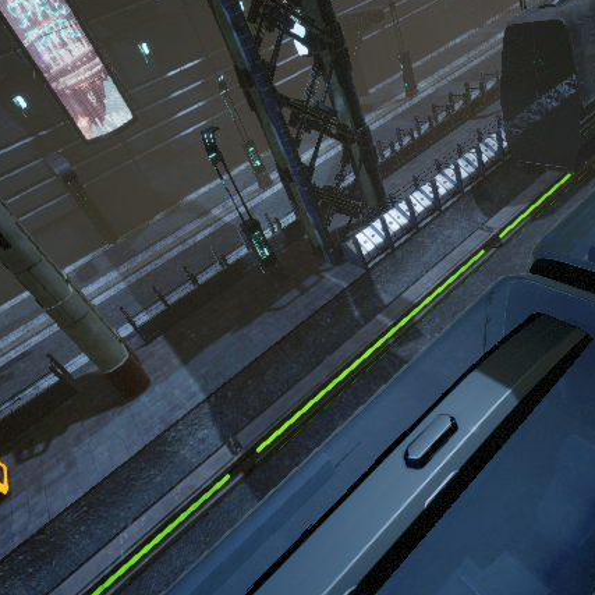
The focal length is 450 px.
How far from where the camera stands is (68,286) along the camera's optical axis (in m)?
12.2

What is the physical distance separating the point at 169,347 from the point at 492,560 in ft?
39.4

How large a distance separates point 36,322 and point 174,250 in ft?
20.6

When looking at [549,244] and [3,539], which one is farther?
[549,244]

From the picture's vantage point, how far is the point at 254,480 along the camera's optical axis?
37.4 feet

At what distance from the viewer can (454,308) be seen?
12960 mm

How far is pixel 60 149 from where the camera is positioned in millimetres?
21224

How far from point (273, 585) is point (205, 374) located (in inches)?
406

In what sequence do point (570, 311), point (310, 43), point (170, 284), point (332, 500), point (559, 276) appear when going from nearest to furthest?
1. point (570, 311)
2. point (559, 276)
3. point (332, 500)
4. point (310, 43)
5. point (170, 284)

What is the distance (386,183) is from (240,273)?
7.13m

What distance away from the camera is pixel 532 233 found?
1407 centimetres

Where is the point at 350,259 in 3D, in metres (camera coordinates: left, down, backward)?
(-1.78, -1.28, -14.53)

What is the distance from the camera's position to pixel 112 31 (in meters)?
20.4

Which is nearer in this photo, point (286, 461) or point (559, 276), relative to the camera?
point (559, 276)

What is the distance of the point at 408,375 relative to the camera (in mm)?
11861

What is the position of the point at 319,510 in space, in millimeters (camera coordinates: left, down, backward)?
(-535, 4623, -10172)

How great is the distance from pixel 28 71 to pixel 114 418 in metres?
15.8

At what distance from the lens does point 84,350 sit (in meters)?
12.5

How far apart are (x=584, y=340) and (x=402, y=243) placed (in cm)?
1086

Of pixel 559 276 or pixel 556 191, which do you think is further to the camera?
pixel 556 191

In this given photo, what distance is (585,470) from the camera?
4055 mm

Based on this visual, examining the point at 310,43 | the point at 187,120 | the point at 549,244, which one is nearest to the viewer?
the point at 310,43

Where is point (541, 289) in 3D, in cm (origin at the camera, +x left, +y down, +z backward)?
(-278, -10, -486)
